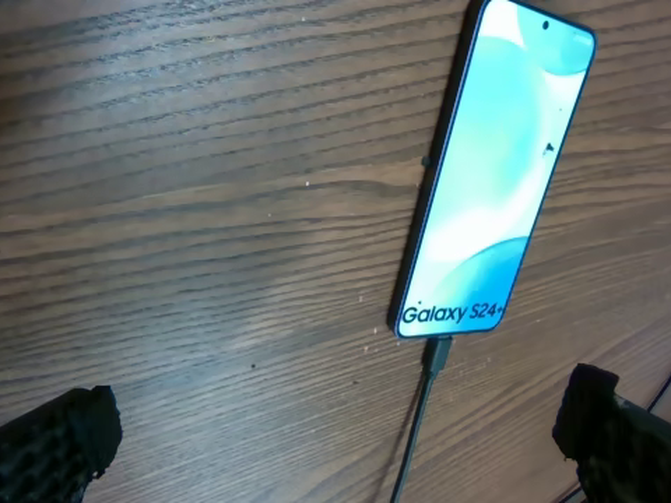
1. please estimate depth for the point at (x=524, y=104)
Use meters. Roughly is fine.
0.20 m from the camera.
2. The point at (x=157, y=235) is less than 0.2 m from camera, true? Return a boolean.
True
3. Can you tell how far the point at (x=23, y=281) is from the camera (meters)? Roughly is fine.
0.14 m or so.
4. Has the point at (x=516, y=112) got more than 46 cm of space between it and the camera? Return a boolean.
False
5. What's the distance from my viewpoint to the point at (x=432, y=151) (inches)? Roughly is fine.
Its depth is about 8 in.
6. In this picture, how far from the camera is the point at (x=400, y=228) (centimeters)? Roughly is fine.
Roughly 21 cm.
